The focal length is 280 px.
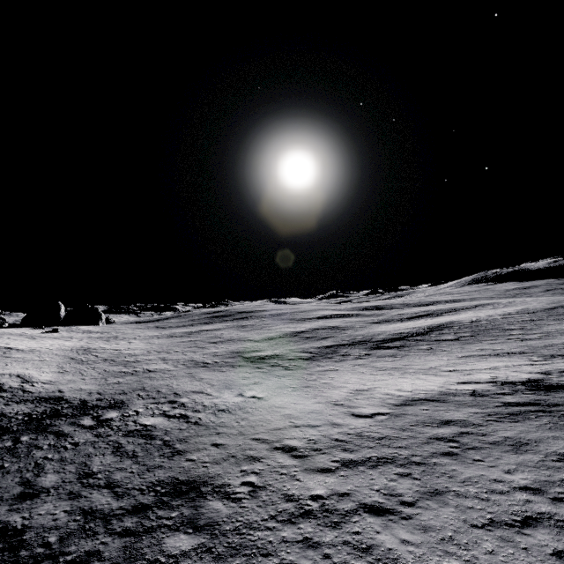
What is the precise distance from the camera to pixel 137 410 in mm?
18859

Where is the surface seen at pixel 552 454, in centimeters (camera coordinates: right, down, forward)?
(949, 603, 988)

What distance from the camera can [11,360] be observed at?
31.5 m

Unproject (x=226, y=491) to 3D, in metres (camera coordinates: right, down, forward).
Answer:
(-1.97, 7.49, 10.09)

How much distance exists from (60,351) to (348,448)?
4339 centimetres

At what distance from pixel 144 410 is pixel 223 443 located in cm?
823

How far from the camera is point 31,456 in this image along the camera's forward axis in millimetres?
14086

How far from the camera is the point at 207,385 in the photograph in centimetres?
2300

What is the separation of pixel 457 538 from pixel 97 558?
9.79 meters

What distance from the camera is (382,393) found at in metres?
17.8

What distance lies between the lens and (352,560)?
22.6ft

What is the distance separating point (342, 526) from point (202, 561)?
3.86m

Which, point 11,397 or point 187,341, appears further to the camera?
point 187,341

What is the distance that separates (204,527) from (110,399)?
16.4m

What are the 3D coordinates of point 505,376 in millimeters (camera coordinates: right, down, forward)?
(14210, 6026, 17938)

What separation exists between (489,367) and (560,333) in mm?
10684

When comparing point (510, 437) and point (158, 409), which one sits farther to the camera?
point (158, 409)

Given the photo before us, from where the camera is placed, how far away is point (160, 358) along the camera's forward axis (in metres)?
34.8

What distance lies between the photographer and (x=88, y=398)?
2147cm

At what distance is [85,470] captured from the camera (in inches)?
493

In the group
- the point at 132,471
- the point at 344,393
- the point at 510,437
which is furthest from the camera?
the point at 344,393

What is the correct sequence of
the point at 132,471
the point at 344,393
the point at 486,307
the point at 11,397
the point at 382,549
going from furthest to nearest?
the point at 486,307 → the point at 11,397 → the point at 344,393 → the point at 132,471 → the point at 382,549
